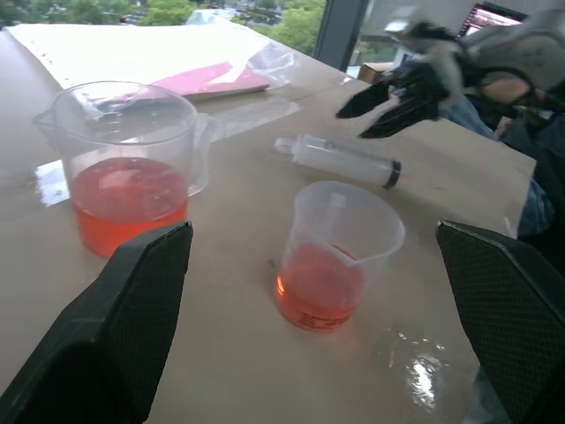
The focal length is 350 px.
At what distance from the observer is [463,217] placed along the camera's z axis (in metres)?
0.41

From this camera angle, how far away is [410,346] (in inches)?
9.74

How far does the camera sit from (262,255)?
0.29 metres

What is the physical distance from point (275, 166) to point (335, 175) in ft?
0.24

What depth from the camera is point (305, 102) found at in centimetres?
60.9

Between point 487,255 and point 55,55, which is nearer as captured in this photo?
point 487,255

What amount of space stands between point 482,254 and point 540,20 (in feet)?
1.26

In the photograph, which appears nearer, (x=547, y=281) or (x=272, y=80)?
(x=547, y=281)

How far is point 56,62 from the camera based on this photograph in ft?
1.64

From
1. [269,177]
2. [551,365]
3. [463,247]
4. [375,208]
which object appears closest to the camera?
[551,365]

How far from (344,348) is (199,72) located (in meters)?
0.49

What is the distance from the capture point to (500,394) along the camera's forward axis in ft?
0.23

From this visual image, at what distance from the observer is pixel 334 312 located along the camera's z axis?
0.743 ft

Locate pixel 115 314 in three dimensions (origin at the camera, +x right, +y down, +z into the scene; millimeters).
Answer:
(-28, 17, 58)

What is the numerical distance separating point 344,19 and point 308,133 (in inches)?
28.68

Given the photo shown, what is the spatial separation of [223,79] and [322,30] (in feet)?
2.25

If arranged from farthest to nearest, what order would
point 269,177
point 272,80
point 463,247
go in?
1. point 272,80
2. point 269,177
3. point 463,247

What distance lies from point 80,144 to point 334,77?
2.127 feet

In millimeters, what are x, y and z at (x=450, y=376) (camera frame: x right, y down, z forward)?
(112, 112, 234)

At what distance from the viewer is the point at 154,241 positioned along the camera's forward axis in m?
0.08

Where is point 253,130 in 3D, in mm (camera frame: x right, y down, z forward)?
(-42, -111, 483)

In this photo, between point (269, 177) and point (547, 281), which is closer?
point (547, 281)

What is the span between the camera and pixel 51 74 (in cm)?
49.0
